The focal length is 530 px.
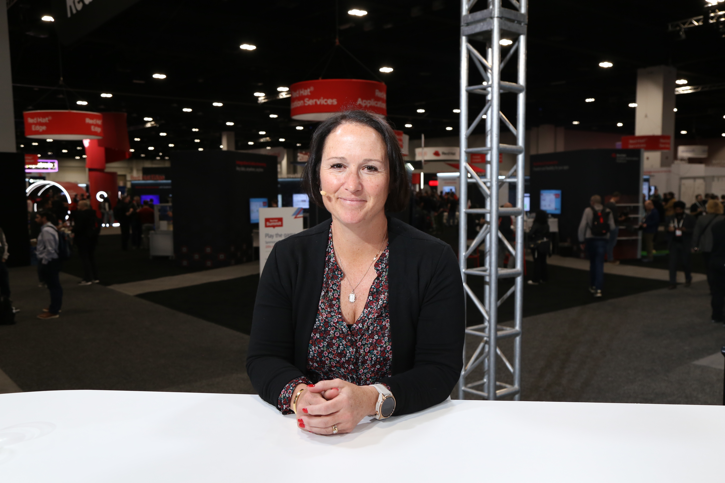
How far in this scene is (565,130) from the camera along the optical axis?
2308 cm

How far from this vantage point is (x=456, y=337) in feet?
4.33

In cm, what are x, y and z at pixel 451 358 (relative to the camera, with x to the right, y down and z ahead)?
(22, 29, 131)

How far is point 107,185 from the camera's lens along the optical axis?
18766mm

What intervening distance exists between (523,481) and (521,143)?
2.78 metres

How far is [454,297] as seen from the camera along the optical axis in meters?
1.33

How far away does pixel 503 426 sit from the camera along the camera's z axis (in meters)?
1.11

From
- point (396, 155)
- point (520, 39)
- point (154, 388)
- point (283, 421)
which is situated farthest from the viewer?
point (154, 388)

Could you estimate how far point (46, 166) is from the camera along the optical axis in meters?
24.9

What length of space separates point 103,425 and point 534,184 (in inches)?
481

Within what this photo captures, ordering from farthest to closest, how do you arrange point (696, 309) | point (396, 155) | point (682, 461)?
point (696, 309), point (396, 155), point (682, 461)

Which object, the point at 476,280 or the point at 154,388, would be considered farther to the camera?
the point at 476,280

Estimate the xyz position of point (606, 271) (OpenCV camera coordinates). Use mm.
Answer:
(4470, 558, 9680)

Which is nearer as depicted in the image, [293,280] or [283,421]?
[283,421]

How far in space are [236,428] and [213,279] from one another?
834 centimetres

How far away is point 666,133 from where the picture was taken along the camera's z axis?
13305 mm

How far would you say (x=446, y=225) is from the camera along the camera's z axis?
20734 millimetres

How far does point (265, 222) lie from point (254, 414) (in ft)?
15.8

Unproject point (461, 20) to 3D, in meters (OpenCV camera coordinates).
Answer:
(0.70, -1.57, 3.73)

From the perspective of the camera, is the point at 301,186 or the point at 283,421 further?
the point at 301,186

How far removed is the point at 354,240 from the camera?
4.59 ft

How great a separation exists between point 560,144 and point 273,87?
13.0 meters

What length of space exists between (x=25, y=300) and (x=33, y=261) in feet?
13.2
